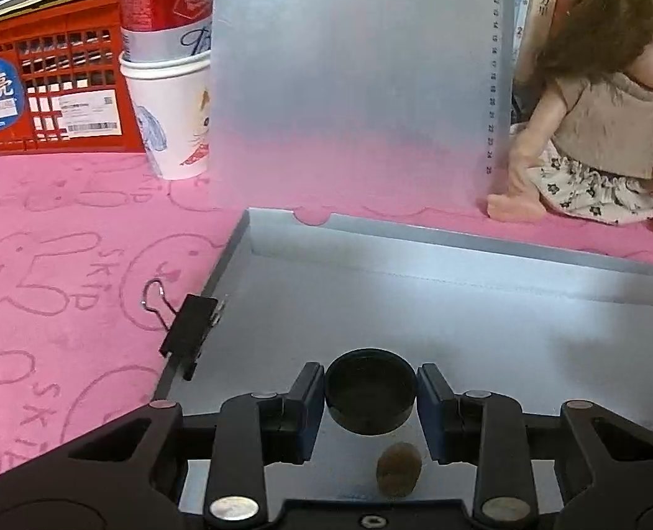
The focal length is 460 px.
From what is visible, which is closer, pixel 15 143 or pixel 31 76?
pixel 31 76

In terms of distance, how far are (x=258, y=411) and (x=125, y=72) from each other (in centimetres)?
28.0

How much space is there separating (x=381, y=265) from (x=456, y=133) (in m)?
0.135

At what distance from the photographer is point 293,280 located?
0.842ft

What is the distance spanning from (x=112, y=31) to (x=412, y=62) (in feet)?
0.788

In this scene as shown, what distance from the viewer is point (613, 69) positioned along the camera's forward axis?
0.271m

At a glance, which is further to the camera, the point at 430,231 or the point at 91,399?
the point at 430,231

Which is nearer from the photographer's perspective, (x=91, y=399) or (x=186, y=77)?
(x=91, y=399)

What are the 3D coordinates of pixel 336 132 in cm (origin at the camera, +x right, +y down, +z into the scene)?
(0.6, -9.5, 32.3)

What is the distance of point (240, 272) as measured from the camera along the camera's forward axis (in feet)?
0.833

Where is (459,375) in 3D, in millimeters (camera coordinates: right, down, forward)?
(64, 54, 214)

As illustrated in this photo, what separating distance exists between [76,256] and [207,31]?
173mm

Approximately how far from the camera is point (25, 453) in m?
0.171

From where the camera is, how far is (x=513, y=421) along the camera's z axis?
0.276 ft

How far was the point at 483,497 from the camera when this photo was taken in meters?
0.061

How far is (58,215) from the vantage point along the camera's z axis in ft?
1.000

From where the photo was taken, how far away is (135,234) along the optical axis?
29.1 centimetres
